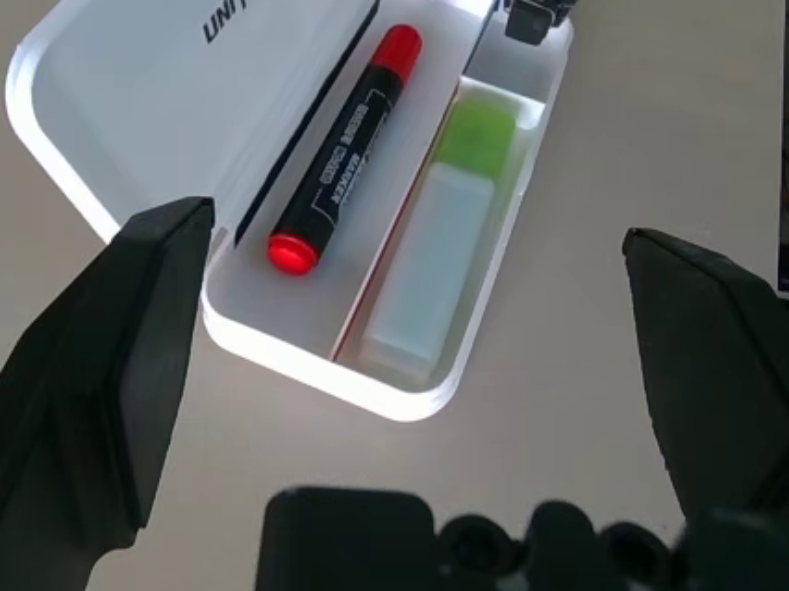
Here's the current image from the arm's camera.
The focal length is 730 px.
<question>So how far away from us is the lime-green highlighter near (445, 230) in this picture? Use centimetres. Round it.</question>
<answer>26 cm.</answer>
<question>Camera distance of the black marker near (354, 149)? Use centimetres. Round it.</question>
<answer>27 cm.</answer>
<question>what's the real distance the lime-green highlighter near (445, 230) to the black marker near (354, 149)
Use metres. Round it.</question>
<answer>0.04 m.</answer>
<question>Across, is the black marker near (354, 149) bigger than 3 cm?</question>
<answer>No.</answer>
